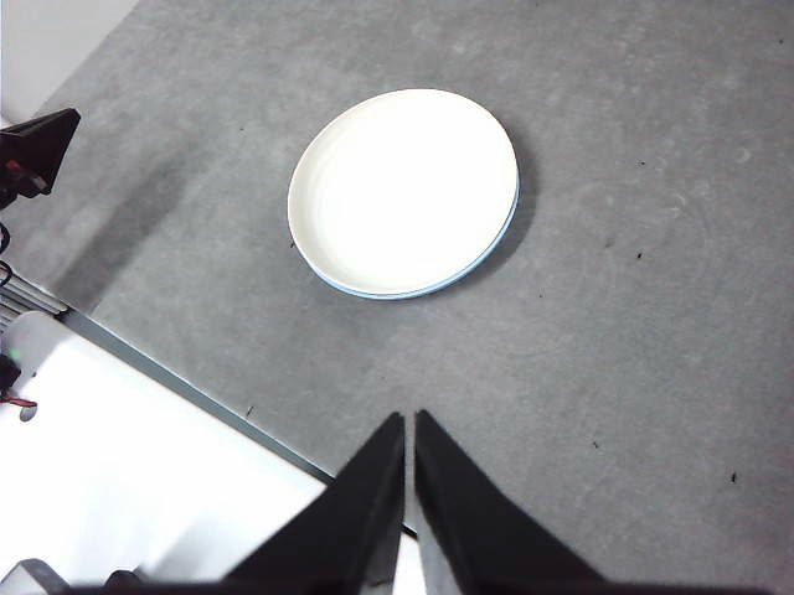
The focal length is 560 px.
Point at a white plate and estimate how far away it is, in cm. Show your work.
Position in the image: (403, 189)
Opposite edges: (306, 258), (501, 128)
Apparent span = sqrt((501 - 306)^2 + (258 - 128)^2) = 234 px
Physical span: about 19.9 cm
Distance = focal length * physical span / apparent span = 560 * 19.9 / 234 = 47.6 cm
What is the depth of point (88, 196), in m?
0.630
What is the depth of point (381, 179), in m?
0.517
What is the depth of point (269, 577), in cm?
6.7
